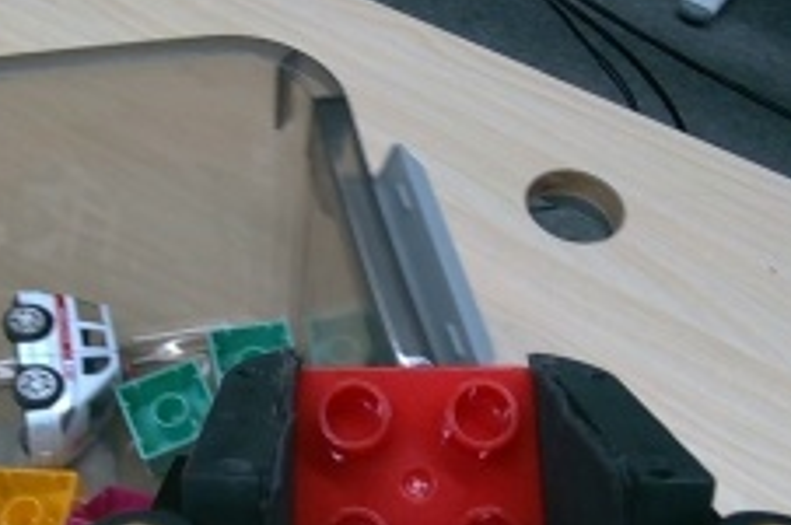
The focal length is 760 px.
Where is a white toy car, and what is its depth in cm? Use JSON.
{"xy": [61, 348], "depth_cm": 27.3}
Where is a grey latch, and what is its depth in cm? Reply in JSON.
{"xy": [432, 267], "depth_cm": 21.5}
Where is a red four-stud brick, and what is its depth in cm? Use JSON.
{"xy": [418, 488], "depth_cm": 9.6}
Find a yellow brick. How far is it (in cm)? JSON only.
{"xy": [15, 516], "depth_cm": 26.2}
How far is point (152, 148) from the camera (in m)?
0.257
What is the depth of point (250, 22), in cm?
44.7
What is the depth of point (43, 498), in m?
0.267
